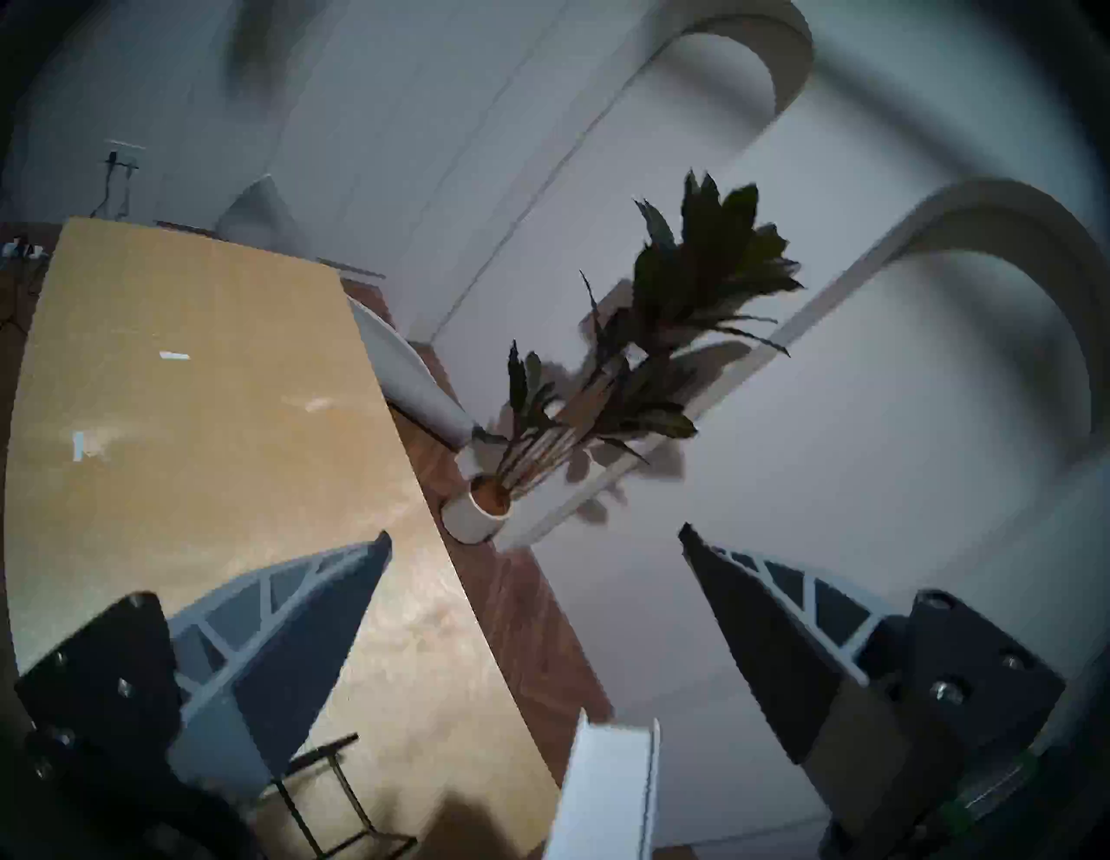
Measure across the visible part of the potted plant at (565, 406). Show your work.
Real size: about 149.9 cm
Edges: (442, 517), (770, 223)
Apparent size = sqrt((770 - 442)^2 + (517 - 223)^2) = 440 px
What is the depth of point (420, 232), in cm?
220.6
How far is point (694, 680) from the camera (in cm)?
142.2
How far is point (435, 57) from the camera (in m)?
1.545
